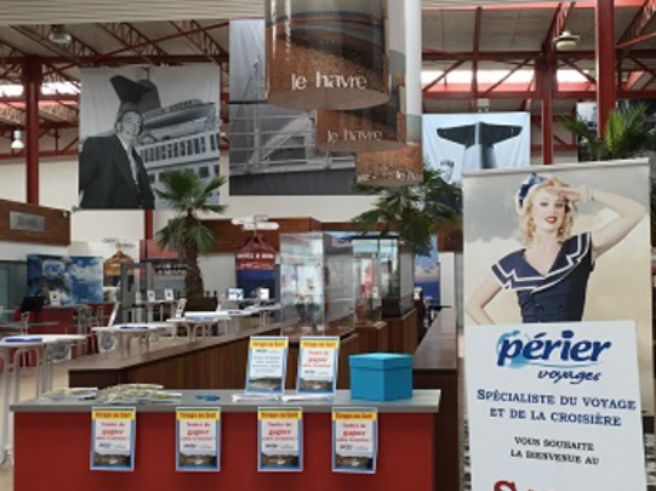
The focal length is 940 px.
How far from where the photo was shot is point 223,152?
1249 inches

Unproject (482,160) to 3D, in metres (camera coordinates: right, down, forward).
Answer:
(3.37, -1.86, 20.55)

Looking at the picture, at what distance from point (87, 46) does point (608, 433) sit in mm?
20887

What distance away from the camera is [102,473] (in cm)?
378

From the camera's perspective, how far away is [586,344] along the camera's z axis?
106 inches

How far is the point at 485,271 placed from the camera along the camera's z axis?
291 centimetres

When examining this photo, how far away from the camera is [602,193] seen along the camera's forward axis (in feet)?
9.09

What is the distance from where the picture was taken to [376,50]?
3.48 meters

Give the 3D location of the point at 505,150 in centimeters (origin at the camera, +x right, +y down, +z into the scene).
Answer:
(386, -207, 2049)

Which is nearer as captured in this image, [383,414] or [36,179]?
[383,414]

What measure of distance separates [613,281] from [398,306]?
9.74m

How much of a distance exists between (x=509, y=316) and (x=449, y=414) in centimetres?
181

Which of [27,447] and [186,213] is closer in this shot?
[27,447]

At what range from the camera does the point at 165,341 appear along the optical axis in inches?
828

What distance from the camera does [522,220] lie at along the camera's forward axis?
2864mm

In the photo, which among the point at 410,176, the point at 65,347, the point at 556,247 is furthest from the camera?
the point at 65,347

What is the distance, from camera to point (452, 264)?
2550 cm

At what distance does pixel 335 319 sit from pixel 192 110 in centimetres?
1075

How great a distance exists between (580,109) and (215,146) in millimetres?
8484

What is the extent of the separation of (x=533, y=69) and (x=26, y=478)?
20043 mm

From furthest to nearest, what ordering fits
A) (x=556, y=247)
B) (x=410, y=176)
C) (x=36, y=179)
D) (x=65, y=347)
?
(x=36, y=179) → (x=65, y=347) → (x=410, y=176) → (x=556, y=247)

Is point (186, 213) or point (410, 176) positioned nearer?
point (410, 176)

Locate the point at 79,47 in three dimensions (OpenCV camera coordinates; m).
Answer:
(-5.72, -4.56, 21.87)
